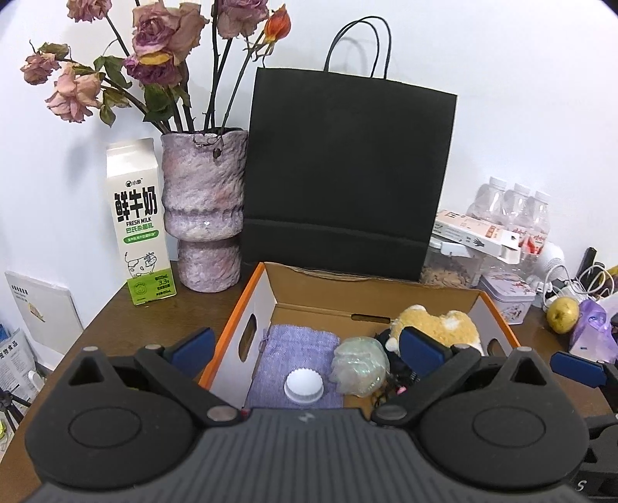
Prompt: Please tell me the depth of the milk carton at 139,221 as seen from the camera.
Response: roughly 331 mm

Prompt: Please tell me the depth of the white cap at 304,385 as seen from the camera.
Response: roughly 273 mm

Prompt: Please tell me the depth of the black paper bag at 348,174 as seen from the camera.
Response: roughly 339 mm

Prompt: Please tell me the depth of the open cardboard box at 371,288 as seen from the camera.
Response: roughly 384 mm

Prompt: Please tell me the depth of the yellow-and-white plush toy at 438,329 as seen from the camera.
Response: roughly 270 mm

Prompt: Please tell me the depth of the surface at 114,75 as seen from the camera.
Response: roughly 265 mm

